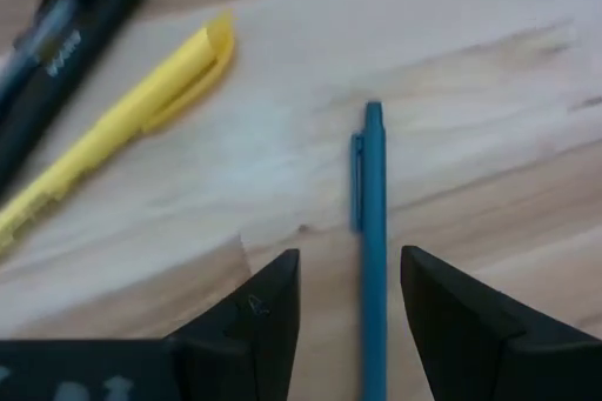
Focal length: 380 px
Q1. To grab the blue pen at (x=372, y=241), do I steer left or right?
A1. right

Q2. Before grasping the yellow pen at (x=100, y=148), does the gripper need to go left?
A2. yes

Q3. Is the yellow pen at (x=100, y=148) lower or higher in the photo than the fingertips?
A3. higher

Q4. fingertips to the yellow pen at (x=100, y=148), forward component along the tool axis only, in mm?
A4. approximately 36 millimeters

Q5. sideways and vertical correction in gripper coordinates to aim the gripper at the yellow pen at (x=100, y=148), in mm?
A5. 87 millimeters to the left and 25 millimeters up

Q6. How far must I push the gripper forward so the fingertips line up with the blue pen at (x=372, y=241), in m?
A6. approximately 0.033 meters

